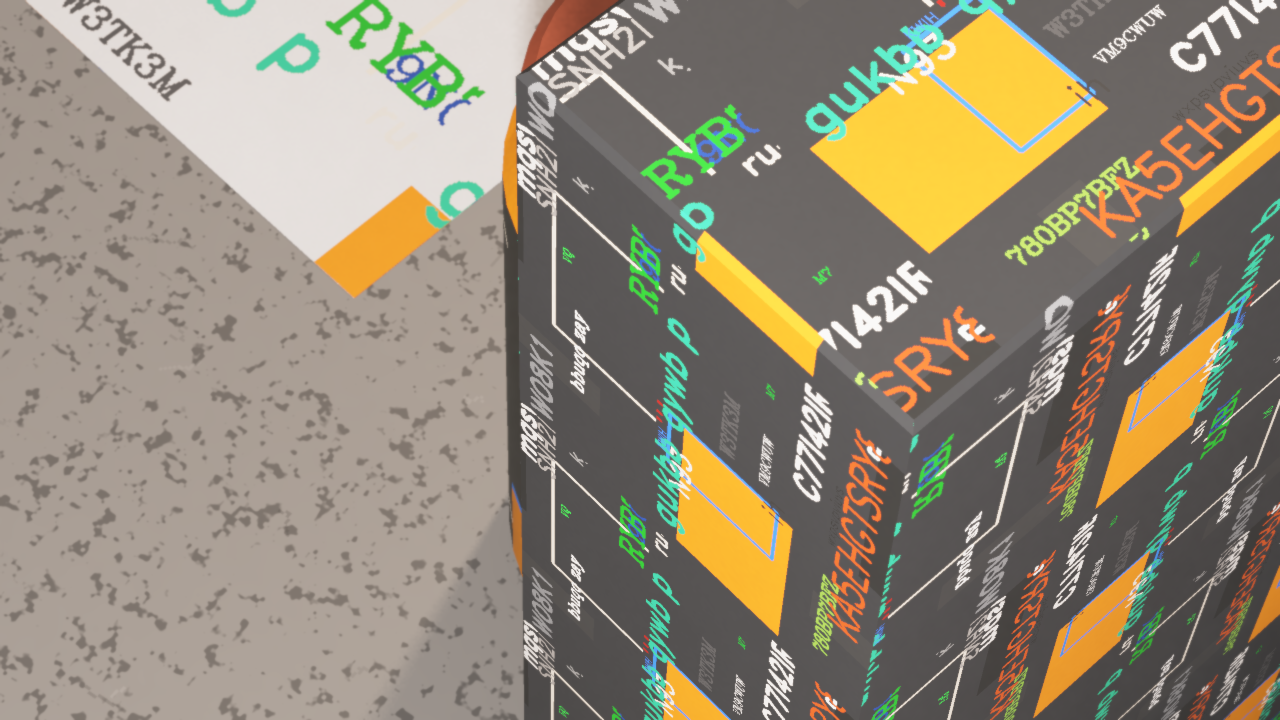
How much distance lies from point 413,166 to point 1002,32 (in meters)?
0.332

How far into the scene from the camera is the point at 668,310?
30.4 centimetres

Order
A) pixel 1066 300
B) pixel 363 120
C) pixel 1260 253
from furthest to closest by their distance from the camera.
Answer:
pixel 363 120, pixel 1260 253, pixel 1066 300

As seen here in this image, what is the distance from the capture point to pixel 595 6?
479 millimetres

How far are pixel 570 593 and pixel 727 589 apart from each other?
4.1 centimetres

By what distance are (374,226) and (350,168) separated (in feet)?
0.045

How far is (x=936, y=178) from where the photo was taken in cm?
29.3

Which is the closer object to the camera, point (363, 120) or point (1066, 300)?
point (1066, 300)

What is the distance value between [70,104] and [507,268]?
0.525 ft

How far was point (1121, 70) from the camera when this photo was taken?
300 mm

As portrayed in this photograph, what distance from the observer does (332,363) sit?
1.978 feet

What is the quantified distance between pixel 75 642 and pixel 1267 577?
23.0 centimetres

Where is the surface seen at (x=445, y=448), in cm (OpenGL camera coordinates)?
(-3.4, -1.6, -59.4)

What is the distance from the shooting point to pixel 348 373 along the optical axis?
1.974ft

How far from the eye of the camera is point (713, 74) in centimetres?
29.8

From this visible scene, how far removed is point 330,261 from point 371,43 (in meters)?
0.050

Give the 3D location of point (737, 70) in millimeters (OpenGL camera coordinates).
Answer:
(9, 26, -299)

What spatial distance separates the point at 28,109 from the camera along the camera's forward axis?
24.78 inches

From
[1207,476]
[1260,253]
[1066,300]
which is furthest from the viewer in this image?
[1207,476]

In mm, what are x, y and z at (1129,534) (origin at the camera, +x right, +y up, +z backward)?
(52, -19, -358)

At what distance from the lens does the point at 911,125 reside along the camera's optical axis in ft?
0.971
